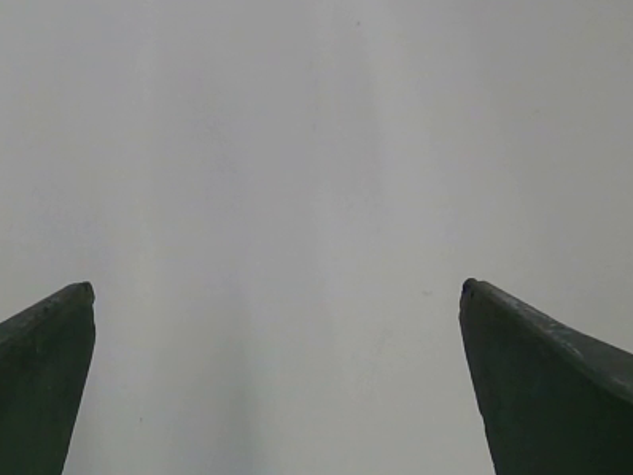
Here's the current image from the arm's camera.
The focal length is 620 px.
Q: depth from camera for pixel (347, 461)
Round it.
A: About 32 centimeters from the camera.
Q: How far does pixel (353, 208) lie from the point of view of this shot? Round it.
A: Estimated at 39 centimeters.
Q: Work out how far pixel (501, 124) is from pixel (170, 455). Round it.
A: Around 29 centimeters, point to point.
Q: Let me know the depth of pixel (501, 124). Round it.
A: About 41 centimeters from the camera.
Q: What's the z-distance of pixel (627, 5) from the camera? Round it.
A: The depth is 45 centimeters.
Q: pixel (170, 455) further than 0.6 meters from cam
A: no
